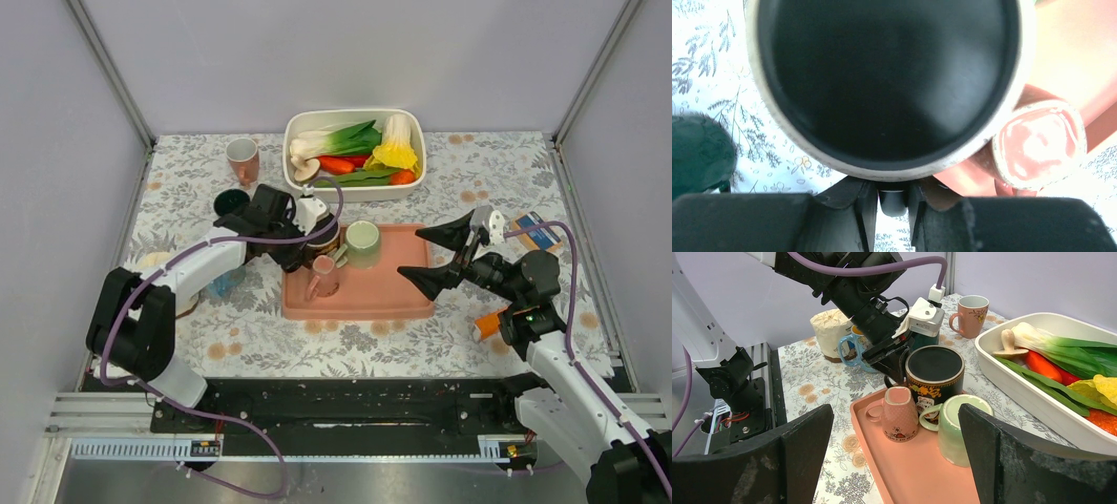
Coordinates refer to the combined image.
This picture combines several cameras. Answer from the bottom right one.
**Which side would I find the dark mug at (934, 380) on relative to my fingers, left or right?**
Right

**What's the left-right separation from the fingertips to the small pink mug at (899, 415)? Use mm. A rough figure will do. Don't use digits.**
Right by four millimetres

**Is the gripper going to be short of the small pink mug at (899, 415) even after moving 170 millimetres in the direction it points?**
No

